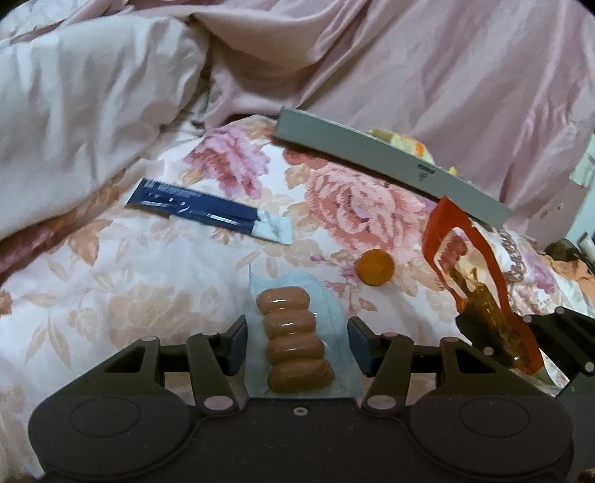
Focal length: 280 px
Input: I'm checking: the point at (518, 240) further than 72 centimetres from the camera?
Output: No.
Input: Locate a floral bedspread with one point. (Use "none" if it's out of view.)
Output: (112, 290)
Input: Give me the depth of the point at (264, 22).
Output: 27.6 centimetres.
